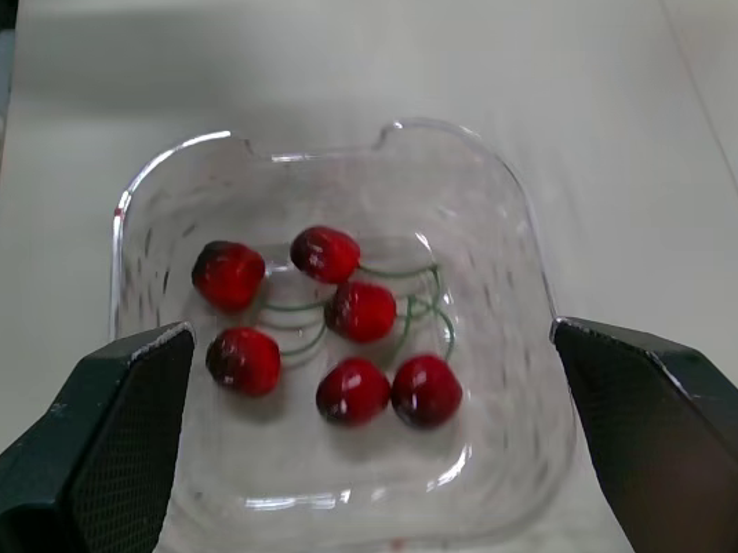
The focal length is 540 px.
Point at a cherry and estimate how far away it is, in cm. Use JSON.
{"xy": [242, 362], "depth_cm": 22.9}
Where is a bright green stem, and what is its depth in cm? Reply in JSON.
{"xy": [294, 352], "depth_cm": 24.9}
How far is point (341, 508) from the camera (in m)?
0.23
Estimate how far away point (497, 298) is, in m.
0.26
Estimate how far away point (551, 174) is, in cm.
28.6
